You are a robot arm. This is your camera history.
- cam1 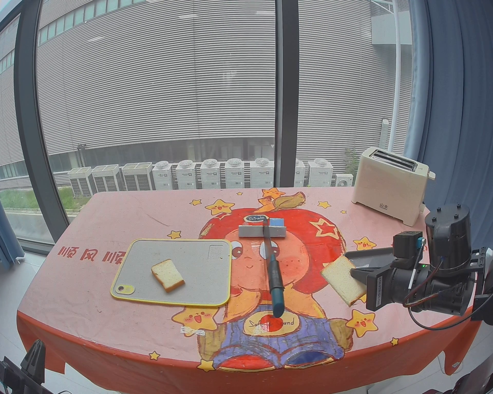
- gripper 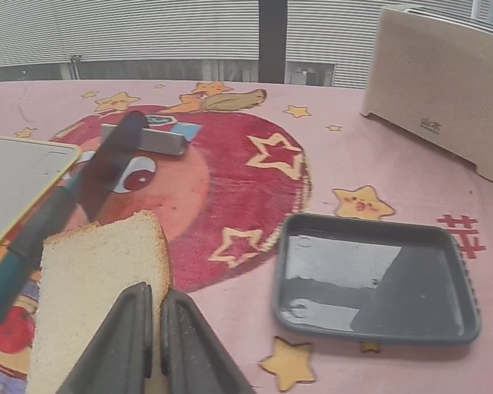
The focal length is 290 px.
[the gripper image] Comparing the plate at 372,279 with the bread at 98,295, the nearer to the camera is the bread.
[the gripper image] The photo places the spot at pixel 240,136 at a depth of 39.0 centimeters.
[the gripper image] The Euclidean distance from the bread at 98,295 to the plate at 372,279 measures 20.7 centimeters.
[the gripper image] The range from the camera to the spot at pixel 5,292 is 14.1 centimeters.
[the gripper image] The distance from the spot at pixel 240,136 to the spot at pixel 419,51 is 25.6 centimeters.
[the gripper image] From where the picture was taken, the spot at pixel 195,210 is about 28.3 centimeters away.
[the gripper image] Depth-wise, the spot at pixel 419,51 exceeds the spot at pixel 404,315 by 12.3 centimeters.
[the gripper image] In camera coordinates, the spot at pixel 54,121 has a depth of 40.9 centimeters.
